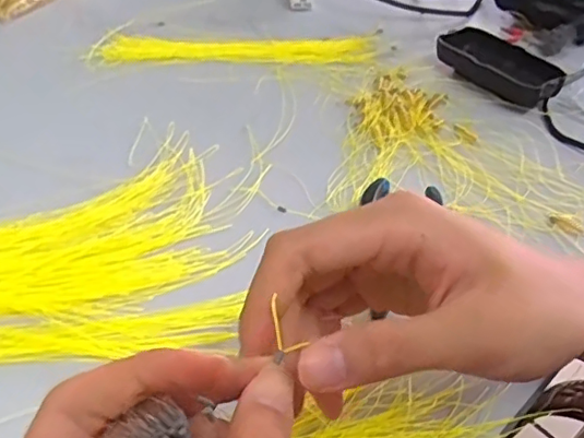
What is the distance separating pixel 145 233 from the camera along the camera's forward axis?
37.2 centimetres

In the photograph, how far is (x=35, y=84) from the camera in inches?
20.26

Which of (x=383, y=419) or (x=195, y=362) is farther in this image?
(x=383, y=419)

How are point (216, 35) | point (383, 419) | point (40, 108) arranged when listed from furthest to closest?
point (216, 35) > point (40, 108) > point (383, 419)

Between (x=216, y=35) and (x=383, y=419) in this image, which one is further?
(x=216, y=35)

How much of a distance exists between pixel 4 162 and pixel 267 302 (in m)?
0.292

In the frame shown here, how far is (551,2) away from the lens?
57.3 centimetres

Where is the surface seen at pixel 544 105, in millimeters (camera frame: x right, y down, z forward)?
(208, -93, 497)

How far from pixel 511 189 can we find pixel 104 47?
1.161 ft

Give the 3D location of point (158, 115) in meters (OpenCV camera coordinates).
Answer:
(-0.094, -0.072, 0.478)

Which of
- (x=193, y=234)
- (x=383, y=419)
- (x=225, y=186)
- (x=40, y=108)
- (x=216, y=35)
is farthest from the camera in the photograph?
(x=216, y=35)

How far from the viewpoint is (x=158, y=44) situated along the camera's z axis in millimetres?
560

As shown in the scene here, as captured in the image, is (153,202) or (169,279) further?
(153,202)

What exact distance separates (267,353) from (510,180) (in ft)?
0.883

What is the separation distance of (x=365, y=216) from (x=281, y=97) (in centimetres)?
29.4

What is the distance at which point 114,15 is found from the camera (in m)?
0.614

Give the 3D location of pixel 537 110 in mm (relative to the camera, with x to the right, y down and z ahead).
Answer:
(197, -86, 484)

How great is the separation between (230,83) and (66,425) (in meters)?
0.376

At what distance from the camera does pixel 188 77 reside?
523 millimetres

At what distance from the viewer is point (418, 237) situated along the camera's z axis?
0.705 feet

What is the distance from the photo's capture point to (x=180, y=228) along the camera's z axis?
0.375 meters

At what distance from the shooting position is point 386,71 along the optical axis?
53.1 centimetres

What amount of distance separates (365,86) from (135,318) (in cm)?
28.4
